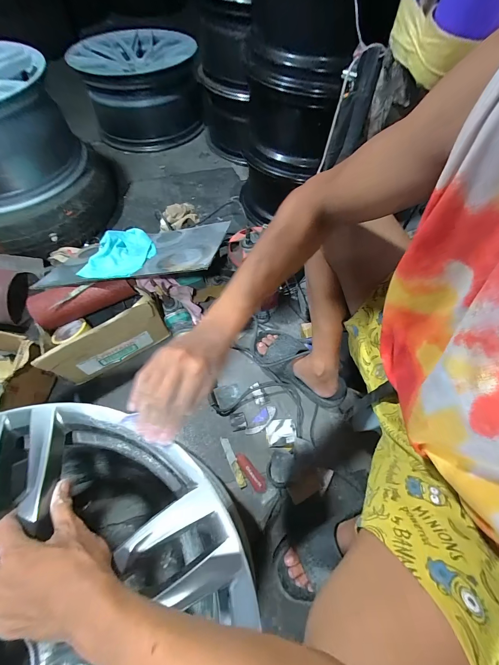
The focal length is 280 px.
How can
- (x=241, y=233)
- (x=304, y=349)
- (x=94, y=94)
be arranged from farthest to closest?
(x=94, y=94)
(x=241, y=233)
(x=304, y=349)

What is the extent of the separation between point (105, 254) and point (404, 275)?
0.752 metres

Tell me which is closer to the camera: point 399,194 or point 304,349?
point 399,194

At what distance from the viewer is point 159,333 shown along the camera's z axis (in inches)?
30.06

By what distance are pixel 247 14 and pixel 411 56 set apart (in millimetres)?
796

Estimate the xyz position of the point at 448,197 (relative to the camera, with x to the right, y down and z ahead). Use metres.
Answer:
(0.157, -0.107, 0.220)

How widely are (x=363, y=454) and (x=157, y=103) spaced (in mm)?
1487

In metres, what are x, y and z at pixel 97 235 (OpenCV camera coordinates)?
(-0.538, -0.344, 0.989)

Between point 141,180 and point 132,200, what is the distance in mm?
113

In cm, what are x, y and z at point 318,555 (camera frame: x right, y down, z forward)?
(12.6, 40.9, 51.3)

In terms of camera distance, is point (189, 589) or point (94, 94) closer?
point (189, 589)

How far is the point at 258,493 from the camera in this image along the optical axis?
61.7cm

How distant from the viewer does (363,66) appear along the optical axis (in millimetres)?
415

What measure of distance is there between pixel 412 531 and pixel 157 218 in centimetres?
112.5

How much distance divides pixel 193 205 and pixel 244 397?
2.586 feet

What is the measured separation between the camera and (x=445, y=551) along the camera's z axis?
0.265m

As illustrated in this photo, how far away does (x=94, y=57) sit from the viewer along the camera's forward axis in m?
1.210

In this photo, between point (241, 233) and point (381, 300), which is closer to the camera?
point (381, 300)

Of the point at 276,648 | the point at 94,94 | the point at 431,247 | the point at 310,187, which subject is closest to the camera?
the point at 276,648

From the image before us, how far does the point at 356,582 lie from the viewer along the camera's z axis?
9.75 inches

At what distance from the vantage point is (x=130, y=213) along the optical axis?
108.4 centimetres

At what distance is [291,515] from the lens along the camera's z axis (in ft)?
1.865

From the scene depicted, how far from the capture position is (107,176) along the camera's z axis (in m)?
1.036
